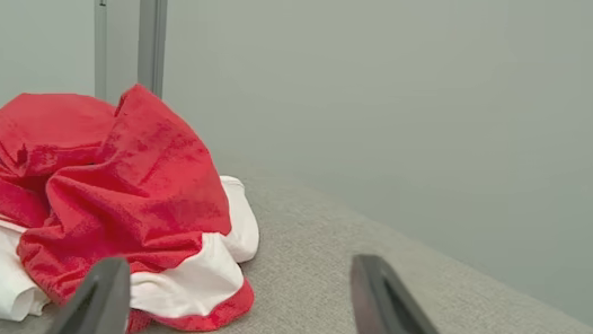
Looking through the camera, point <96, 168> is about 338 millimeters away.
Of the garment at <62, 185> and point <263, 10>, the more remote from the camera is point <263, 10>.
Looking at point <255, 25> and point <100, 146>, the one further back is point <255, 25>.
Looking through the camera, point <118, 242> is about 326 millimeters away.
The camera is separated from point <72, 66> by 974 millimeters.
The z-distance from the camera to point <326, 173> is 913 millimeters.
